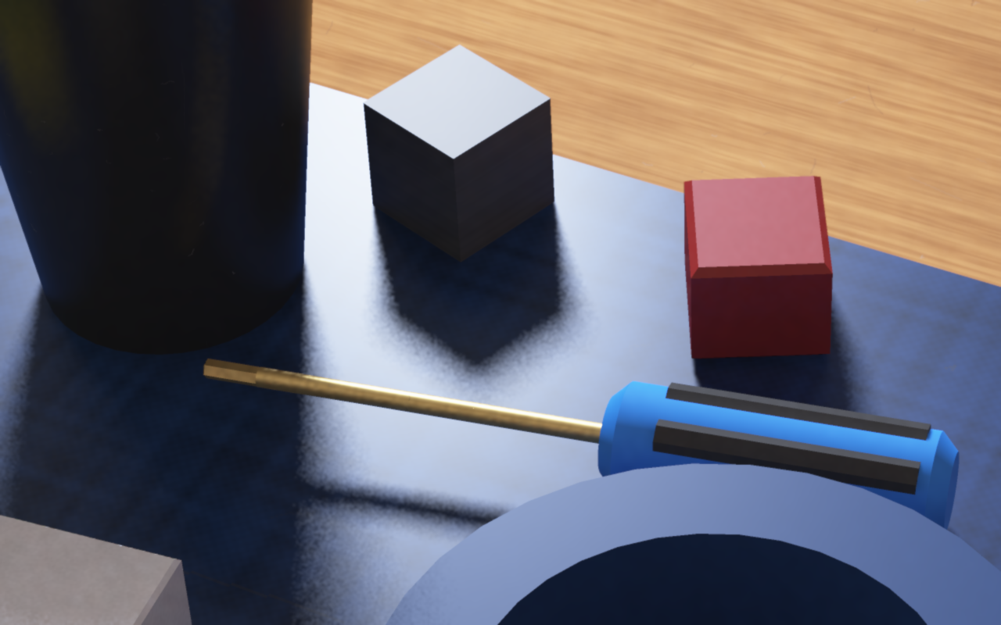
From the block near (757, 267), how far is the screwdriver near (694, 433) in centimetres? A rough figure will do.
4
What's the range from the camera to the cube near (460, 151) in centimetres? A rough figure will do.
57
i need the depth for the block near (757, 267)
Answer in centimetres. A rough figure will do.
55
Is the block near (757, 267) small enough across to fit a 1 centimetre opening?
no
